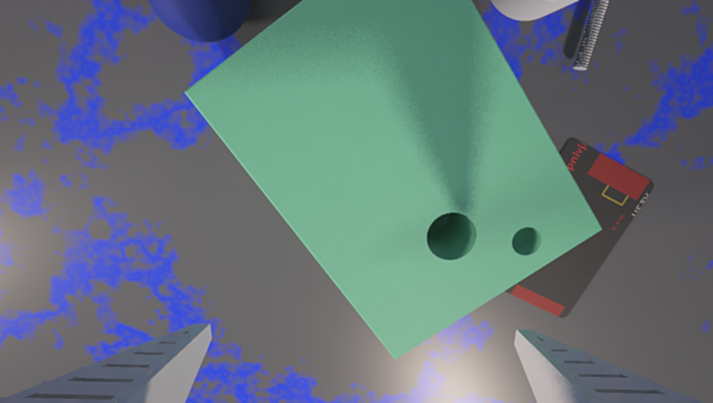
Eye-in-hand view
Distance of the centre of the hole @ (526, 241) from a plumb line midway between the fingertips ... 59 mm
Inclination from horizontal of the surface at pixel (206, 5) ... 37°
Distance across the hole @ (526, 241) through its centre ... 10 mm
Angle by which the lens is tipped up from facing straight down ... 14°
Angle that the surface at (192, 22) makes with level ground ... 50°
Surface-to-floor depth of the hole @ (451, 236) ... 31 mm
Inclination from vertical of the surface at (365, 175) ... 90°
